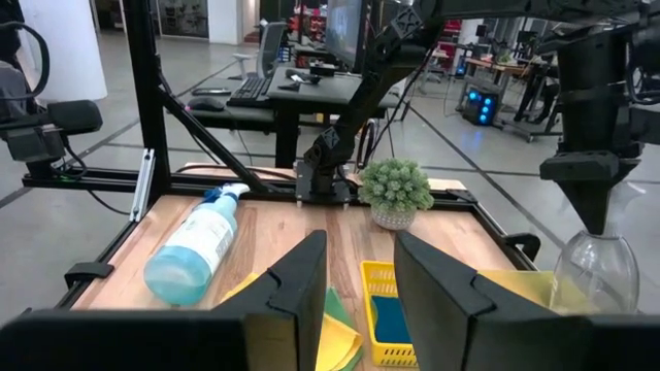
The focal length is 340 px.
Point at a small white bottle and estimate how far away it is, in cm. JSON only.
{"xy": [179, 269], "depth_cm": 45.4}
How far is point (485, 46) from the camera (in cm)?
524.3
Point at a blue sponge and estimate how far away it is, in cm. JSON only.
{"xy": [390, 323], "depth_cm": 47.6}
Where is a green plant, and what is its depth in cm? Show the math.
Location: (395, 190)
Edge pixels: (362, 185), (429, 185)
Apparent size = 429 - 362 = 67 px
Physical size: about 13.2 cm
Depth = focal length * physical size / apparent size = 340 * 13.2 / 67 = 67.0 cm
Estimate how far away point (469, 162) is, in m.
3.557
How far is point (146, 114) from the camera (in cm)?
66.7
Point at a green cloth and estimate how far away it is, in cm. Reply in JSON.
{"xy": [335, 310], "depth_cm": 48.8}
